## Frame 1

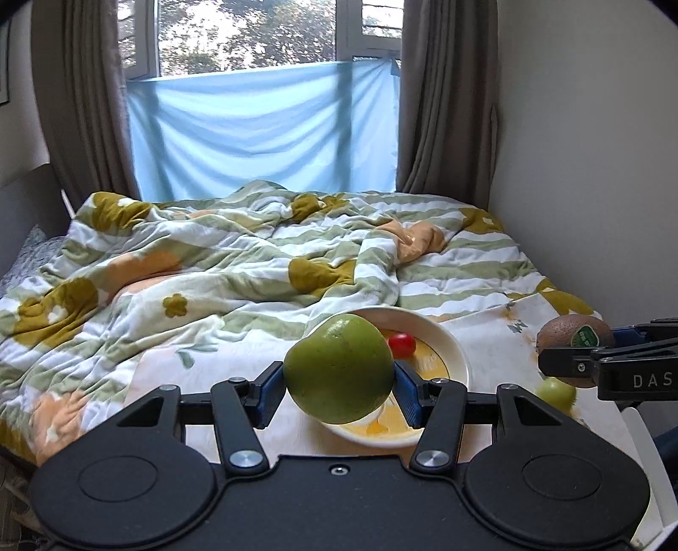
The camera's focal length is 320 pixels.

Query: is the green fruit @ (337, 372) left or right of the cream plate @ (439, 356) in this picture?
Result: left
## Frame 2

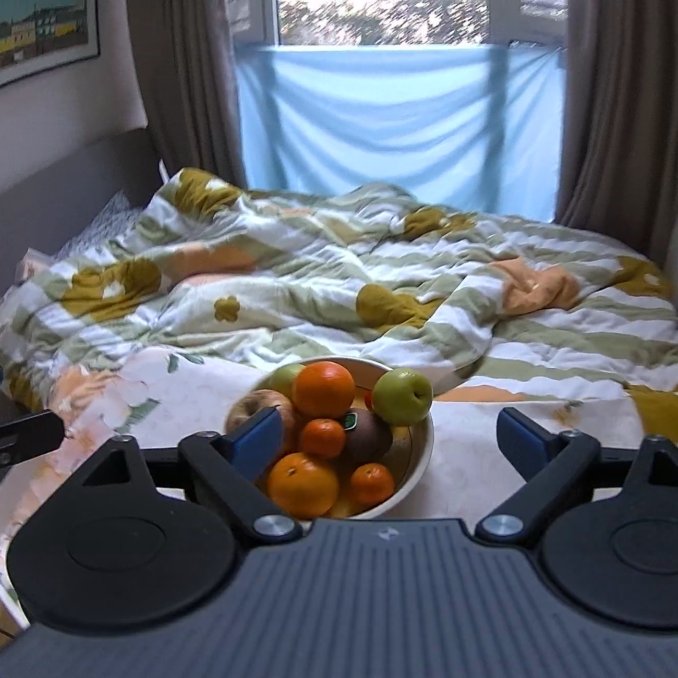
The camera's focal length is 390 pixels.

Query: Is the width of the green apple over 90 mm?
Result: no
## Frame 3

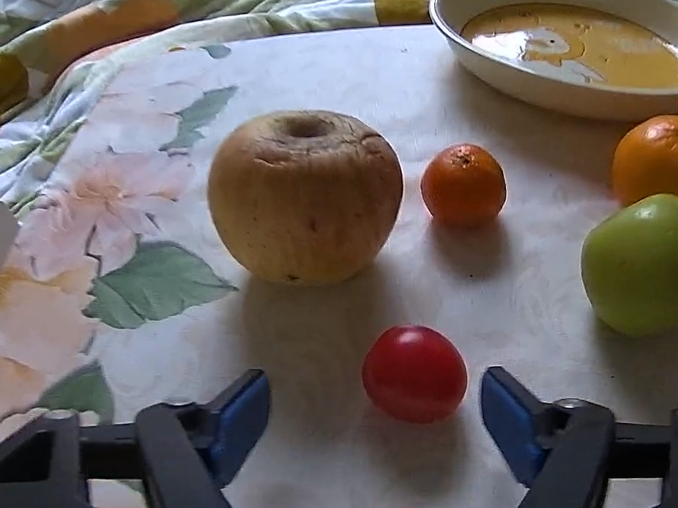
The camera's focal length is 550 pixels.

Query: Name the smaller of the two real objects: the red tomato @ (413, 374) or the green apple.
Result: red tomato
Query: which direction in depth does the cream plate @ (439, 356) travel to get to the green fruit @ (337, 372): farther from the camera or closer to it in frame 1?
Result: closer
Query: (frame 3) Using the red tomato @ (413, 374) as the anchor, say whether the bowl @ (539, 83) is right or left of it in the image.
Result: right
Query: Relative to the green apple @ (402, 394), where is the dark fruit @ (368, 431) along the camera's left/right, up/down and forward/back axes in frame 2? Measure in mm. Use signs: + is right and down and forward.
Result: -29, 32, -5
